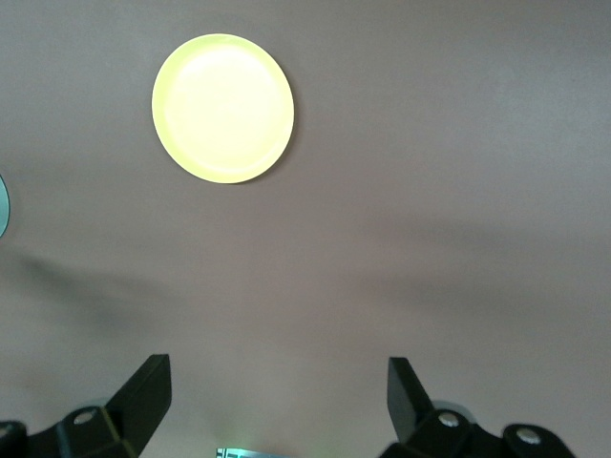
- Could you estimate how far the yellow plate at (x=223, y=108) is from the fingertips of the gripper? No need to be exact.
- My estimate: 16 in.
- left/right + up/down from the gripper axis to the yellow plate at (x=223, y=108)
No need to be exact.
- You'd move 4 in to the left and 7 in up.
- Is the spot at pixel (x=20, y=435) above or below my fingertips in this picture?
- In the picture, the spot at pixel (x=20, y=435) is below the fingertips.
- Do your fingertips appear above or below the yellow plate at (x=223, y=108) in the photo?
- In the photo, the fingertips are below the yellow plate at (x=223, y=108).
